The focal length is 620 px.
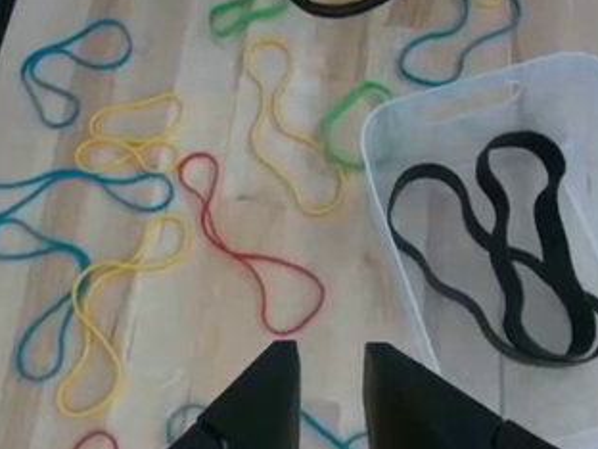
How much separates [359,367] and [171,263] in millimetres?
133

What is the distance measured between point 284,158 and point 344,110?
53 mm

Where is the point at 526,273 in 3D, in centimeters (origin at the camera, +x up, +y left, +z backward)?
(-2.9, -13.3, -36.8)

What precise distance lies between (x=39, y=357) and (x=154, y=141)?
159 millimetres

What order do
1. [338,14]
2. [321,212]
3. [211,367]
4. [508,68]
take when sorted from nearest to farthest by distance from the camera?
1. [211,367]
2. [321,212]
3. [508,68]
4. [338,14]

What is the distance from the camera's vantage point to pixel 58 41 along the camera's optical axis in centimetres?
46.8

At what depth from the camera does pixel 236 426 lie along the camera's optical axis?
2.82 inches

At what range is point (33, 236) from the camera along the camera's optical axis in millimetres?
404

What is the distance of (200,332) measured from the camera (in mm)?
371

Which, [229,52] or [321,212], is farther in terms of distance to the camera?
[229,52]

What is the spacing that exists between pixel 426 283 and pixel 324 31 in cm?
19.9

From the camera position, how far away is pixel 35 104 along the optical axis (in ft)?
1.464

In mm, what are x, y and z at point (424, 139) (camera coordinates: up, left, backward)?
(55, -81, -413)

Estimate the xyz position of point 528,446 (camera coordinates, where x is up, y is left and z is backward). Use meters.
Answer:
(-0.025, -0.026, -0.069)

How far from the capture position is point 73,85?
45.1 centimetres

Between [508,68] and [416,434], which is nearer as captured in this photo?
[416,434]

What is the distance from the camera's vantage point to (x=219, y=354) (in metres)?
0.365

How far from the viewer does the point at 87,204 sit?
41.1 centimetres

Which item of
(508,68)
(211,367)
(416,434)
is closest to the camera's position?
(416,434)

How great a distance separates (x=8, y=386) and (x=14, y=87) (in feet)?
0.714

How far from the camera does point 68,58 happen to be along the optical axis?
46.1 cm

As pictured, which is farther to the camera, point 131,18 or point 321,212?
point 131,18

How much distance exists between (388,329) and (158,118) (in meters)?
0.212
